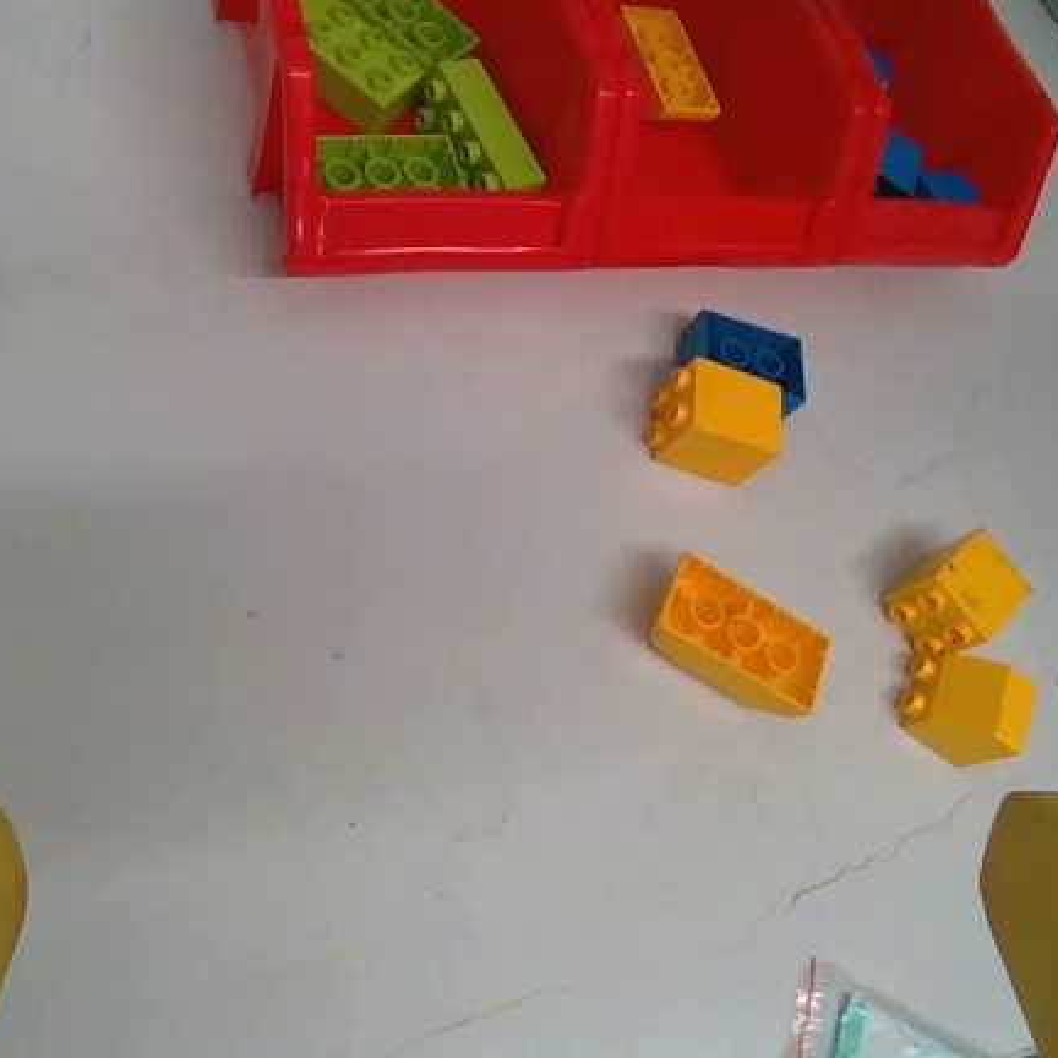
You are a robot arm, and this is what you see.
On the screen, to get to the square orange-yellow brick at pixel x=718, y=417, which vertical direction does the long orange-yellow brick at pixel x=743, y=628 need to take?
Up.
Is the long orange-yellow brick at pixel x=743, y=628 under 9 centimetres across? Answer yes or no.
Yes.
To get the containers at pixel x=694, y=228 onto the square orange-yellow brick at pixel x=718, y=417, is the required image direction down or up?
Down.
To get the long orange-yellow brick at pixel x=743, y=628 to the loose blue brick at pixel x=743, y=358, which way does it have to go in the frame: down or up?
Up.
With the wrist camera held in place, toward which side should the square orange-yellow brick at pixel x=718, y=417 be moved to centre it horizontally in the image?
Left.
